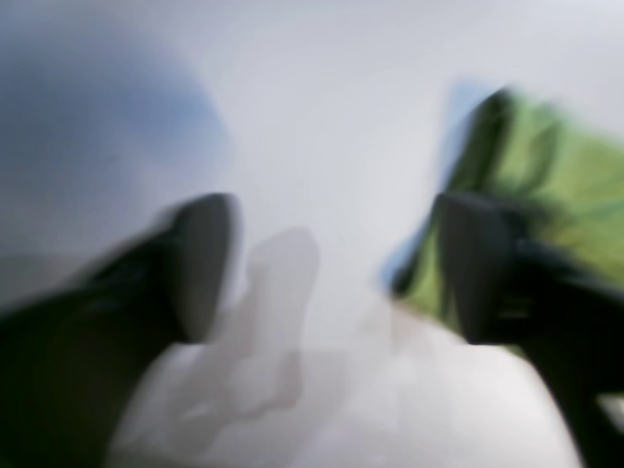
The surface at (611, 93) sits 19 cm from the camera.
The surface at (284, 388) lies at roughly 19 cm from the camera.
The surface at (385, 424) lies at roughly 20 cm from the camera.
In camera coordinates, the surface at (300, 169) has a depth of 19 cm.
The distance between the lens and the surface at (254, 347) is 19 cm.
